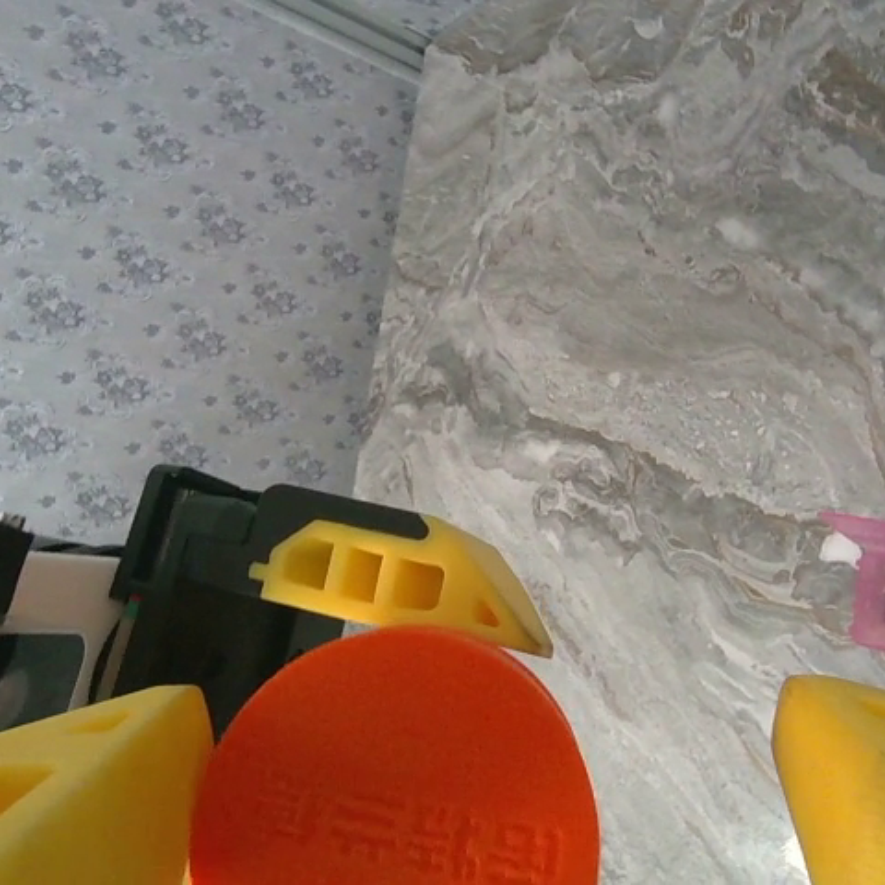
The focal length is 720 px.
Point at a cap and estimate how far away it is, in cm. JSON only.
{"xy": [395, 738], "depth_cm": 8.7}
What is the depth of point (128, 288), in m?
0.68
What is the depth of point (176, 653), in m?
0.17
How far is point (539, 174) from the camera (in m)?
0.56
